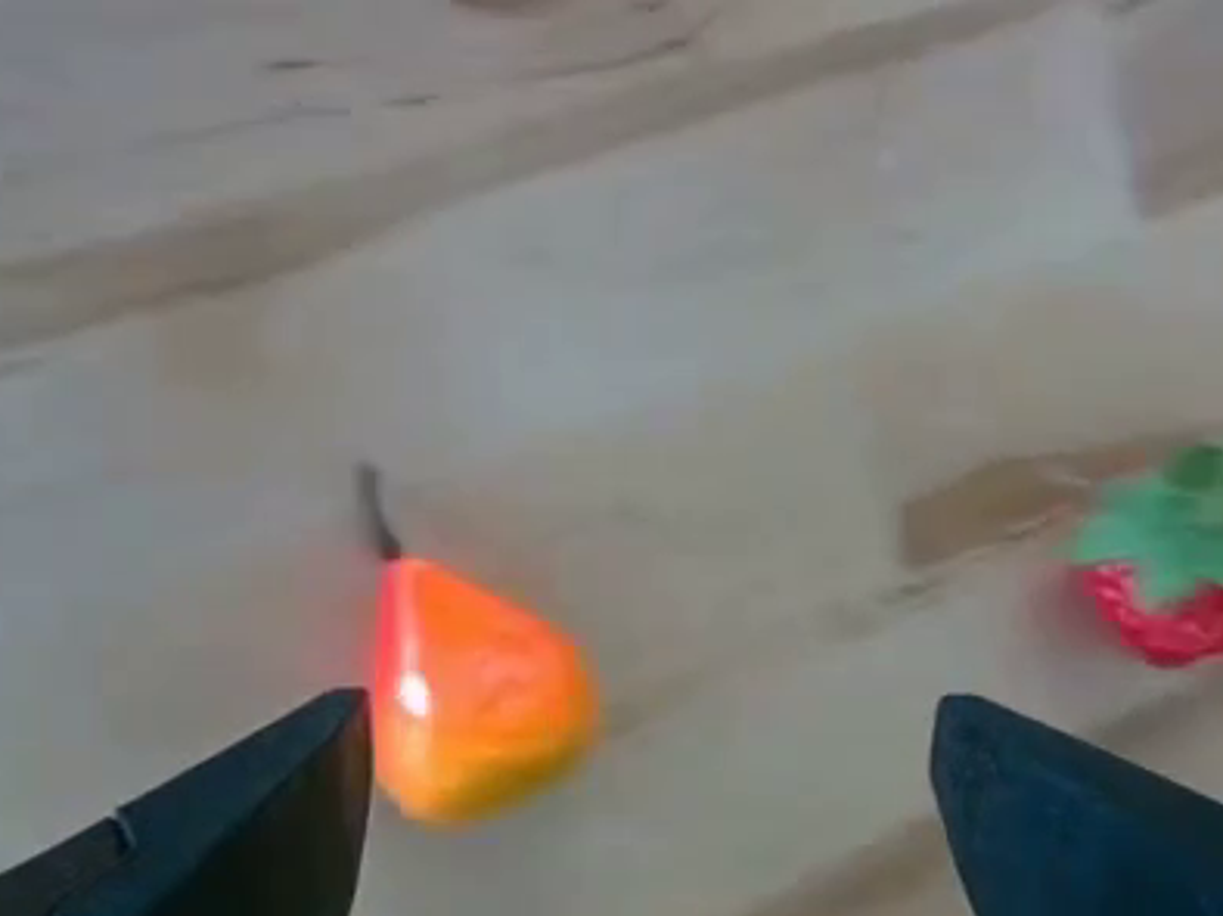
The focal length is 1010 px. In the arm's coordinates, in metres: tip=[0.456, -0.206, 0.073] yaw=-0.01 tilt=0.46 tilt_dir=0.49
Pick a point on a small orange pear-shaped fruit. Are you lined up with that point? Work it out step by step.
Small orange pear-shaped fruit: at (482, 700)
Where the gripper would land: (557, 688)
Error right in the picture ≈ -0.010 m
Error up in the picture ≈ -0.001 m
Picture right, in the arm's axes = (cos(yaw), sin(yaw)) = (cos(-0.01), sin(-0.01)) = (1.000, -0.010)
Picture up, in the arm's axes = (-sin(yaw), cos(yaw)) = (0.010, 1.000)
Move = error right · picture right + error up · picture up = -0.010 · (1.000, -0.010) + (-0.001) · (0.010, 1.000) = (-0.010, -0.001) m
Goal = tip + move = (0.456, -0.206) + (-0.010, -0.001) = (0.446, -0.207) m
Distance to move = √((-0.010)² + (-0.001)²) = 0.010 m
Lined up (within 0.02 m)? 0.010 < 0.02, so yes
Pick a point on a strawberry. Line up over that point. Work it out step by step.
Strawberry: at (1187, 560)
Where the gripper would land: (557, 688)
Error right in the picture ≈ 0.108 m
Error up in the picture ≈ 0.012 m
Picture right, in the arm's axes = (cos(yaw), sin(yaw)) = (cos(-0.01), sin(-0.01)) = (1.000, -0.010)
Picture up, in the arm's axes = (-sin(yaw), cos(yaw)) = (0.010, 1.000)
Move = error right · picture right + error up · picture up = 0.108 · (1.000, -0.010) + 0.012 · (0.010, 1.000) = (0.108, 0.011) m
Goal = tip + move = (0.456, -0.206) + (0.108, 0.011) = (0.564, -0.195) m
Distance to move = √(0.108² + 0.011²) = 0.109 m
Lined up before moving (within 0.02 m)? 0.109 ≥ 0.02, so no
